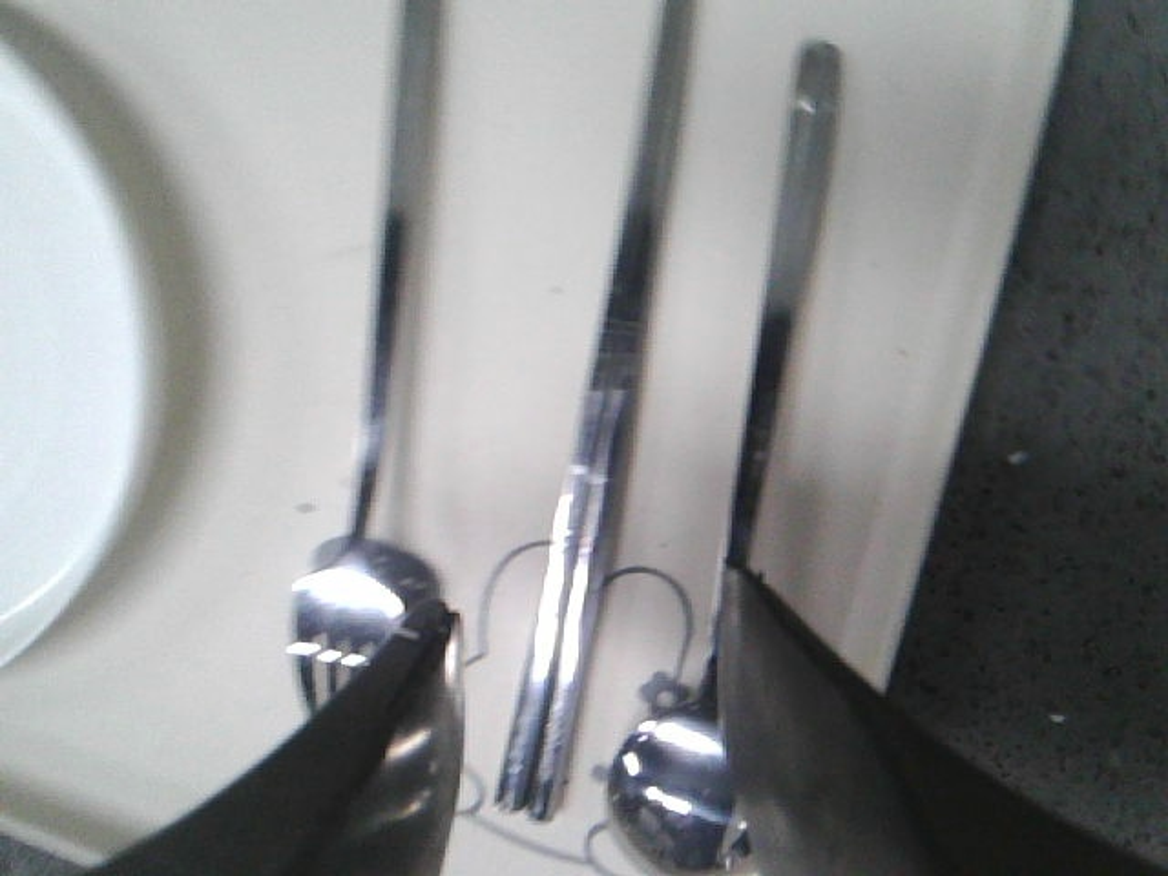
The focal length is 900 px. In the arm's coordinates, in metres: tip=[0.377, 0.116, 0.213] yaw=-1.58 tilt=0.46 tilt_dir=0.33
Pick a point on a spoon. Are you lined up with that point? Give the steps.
Spoon: pixel (670, 783)
Spot straight below the gripper: (661, 584)
Offset right in the image ≈ 0.001 m
Offset up in the image ≈ -0.044 m
Image right, in the arm's axes = (cos(yaw), sin(yaw)) = (cos(-1.58), sin(-1.58)) = (-0.009, -1.000)
Image up, in the arm's axes = (-sin(yaw), cos(yaw)) = (1.000, -0.009)
Move = offset right × image right + offset up × image up = 0.001 × (-0.009, -1.000) + (-0.044) × (1.000, -0.009) = (-0.044, -0.001) m
New position = tip + move = (0.377, 0.116) + (-0.044, -0.001) = (0.333, 0.115) m
Length of the move = √((-0.044)² + (-0.001)²) = 0.044 m
Lined up (within 0.02 m)? 0.044 ≥ 0.02, so no
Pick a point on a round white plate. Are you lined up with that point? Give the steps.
Round white plate: pixel (70, 302)
Spot straight below the gripper: (661, 584)
Offset right in the image ≈ -0.139 m
Offset up in the image ≈ 0.070 m
Image right, in the arm's axes = (cos(yaw), sin(yaw)) = (cos(-1.58), sin(-1.58)) = (-0.009, -1.000)
Image up, in the arm's axes = (-sin(yaw), cos(yaw)) = (1.000, -0.009)
Move = offset right × image right + offset up × image up = -0.139 × (-0.009, -1.000) + 0.070 × (1.000, -0.009) = (0.071, 0.138) m
New position = tip + move = (0.377, 0.116) + (0.071, 0.138) = (0.448, 0.254) m
Length of the move = √(0.071² + 0.138²) = 0.155 m
Lined up (within 0.02 m)? 0.155 ≥ 0.02, so no
